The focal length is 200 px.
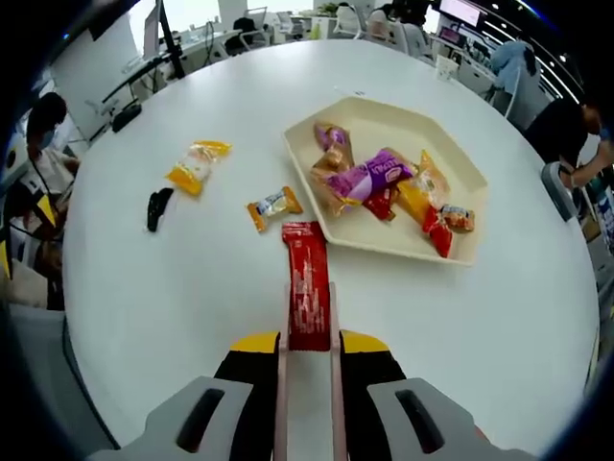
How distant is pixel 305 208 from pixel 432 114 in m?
0.300

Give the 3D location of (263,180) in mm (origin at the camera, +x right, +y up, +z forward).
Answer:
(-45, 54, 184)

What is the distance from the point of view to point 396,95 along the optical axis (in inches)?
10.96

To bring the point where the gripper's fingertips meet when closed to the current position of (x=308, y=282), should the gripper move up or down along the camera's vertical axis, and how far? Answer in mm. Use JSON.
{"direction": "up", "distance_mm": 25}

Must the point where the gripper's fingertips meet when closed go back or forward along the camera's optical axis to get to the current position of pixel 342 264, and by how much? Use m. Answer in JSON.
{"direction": "forward", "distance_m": 0.023}

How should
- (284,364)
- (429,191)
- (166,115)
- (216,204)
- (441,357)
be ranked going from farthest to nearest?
(166,115) → (216,204) → (429,191) → (441,357) → (284,364)

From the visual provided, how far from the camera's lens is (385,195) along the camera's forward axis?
15.4cm

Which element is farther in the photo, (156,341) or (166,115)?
(166,115)

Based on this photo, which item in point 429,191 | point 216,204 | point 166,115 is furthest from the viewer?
point 166,115

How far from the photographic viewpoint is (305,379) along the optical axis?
0.116 metres

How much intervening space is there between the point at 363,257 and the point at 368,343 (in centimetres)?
7.8

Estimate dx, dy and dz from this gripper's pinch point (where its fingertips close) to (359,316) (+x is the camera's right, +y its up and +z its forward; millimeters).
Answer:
(24, -1, 7)

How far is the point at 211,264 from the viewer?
14.9 centimetres

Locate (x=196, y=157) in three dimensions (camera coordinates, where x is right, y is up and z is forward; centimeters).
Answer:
(-12.1, 8.5, 17.9)

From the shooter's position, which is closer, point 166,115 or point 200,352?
point 200,352

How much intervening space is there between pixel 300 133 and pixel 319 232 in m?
0.101

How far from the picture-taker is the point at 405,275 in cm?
14.7

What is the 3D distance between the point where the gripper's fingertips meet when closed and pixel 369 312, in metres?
0.033

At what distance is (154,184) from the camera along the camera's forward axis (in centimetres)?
18.7

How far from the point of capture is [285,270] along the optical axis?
5.86 inches

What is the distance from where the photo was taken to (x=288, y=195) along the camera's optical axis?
16.7 centimetres

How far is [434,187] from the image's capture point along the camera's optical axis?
151mm

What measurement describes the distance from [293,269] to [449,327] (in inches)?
5.44

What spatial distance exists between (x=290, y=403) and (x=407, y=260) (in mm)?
142

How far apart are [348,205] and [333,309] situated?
0.073 metres

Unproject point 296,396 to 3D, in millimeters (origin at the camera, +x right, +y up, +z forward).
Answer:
(-9, -110, 110)
